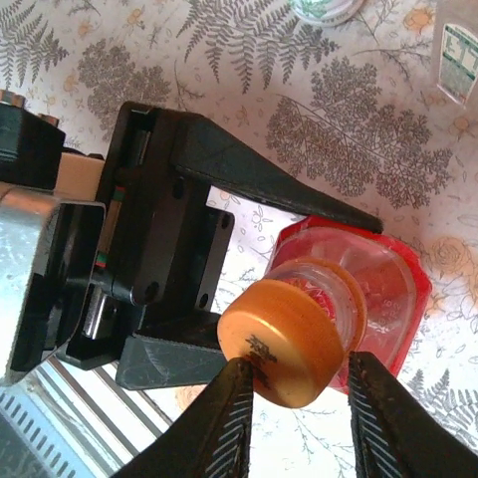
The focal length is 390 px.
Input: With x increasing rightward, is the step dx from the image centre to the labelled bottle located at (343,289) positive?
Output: Yes.
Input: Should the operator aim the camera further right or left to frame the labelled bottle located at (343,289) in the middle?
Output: Right.
